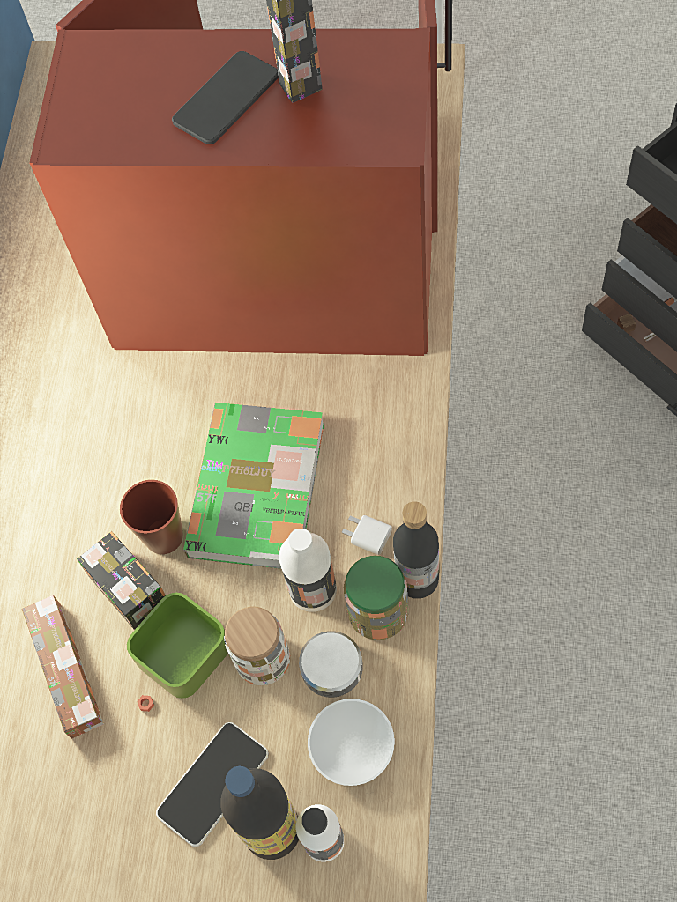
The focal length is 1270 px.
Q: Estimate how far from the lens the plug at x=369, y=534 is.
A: 1.80 meters
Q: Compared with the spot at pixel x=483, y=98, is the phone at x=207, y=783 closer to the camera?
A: yes
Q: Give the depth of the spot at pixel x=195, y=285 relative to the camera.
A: 1.81 meters
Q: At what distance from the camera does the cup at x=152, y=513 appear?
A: 1.83 meters
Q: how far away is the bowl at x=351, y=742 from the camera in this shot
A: 1.68 meters
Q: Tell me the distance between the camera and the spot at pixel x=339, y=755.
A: 1.67 meters
